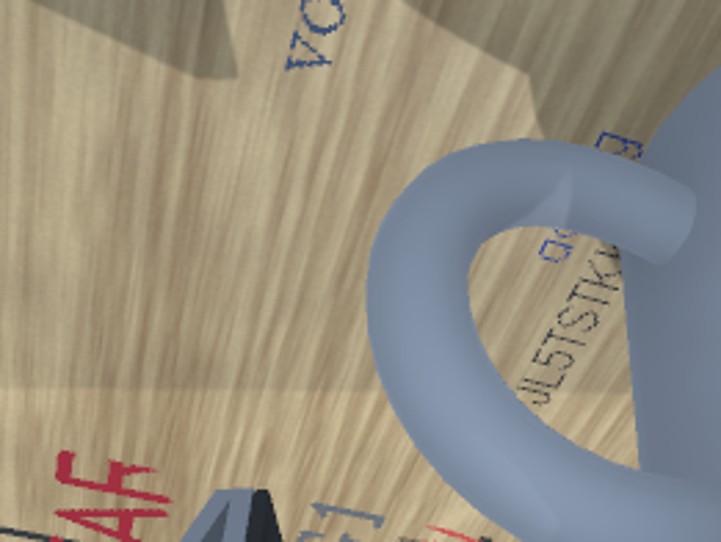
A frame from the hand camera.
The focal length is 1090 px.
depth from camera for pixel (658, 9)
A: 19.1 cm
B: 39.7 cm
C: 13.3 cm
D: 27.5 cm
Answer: C: 13.3 cm
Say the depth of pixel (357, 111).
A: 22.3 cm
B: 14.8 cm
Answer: B: 14.8 cm
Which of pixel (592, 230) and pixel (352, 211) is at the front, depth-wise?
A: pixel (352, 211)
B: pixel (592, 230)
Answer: B: pixel (592, 230)
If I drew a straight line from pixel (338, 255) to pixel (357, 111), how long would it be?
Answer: 2.6 cm
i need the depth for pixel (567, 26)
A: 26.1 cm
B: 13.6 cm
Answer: B: 13.6 cm
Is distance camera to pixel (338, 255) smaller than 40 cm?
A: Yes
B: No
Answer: A: Yes
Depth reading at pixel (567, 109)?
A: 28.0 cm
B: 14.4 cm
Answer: B: 14.4 cm
